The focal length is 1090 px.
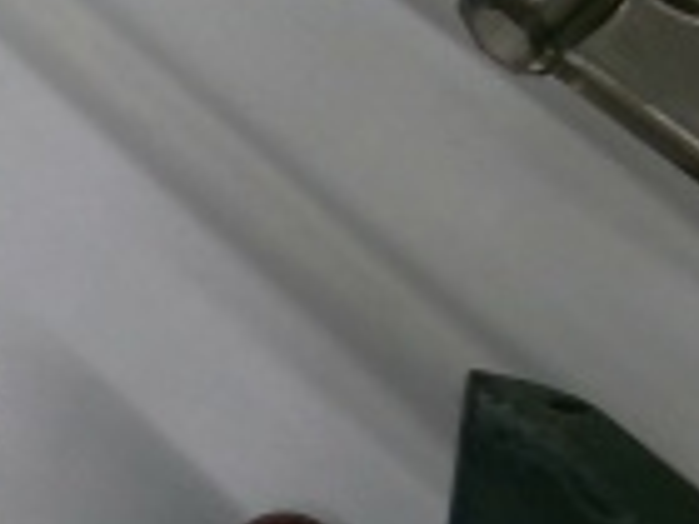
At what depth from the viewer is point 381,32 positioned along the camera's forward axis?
0.473ft

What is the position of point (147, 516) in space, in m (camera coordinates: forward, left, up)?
(0.118, 0.022, -0.028)

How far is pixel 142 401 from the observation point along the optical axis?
12.3 cm

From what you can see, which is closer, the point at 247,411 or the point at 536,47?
the point at 536,47

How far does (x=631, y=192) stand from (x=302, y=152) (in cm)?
3.8

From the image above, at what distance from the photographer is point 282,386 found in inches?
4.92

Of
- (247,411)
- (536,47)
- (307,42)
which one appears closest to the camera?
(536,47)

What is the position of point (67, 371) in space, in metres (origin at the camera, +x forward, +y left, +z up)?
(0.124, 0.033, -0.013)

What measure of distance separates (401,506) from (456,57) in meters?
0.057

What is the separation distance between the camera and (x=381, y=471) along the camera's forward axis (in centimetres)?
12.2

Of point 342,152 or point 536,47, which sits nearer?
point 536,47

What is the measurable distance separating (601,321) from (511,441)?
4.6 cm

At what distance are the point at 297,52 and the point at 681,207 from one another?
0.049m

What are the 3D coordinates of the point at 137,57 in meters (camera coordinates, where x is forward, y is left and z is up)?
(0.142, 0.028, 0.027)

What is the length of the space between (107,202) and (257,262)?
0.020m

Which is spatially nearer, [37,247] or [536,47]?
[536,47]

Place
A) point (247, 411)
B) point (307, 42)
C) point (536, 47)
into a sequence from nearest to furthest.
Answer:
point (536, 47) < point (247, 411) < point (307, 42)

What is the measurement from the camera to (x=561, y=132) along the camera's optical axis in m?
0.139

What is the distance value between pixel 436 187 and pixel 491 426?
0.051 meters

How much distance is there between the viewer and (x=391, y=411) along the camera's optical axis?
4.90 inches

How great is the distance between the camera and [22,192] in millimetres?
133

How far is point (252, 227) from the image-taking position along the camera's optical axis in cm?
13.3

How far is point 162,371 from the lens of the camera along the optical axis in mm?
125
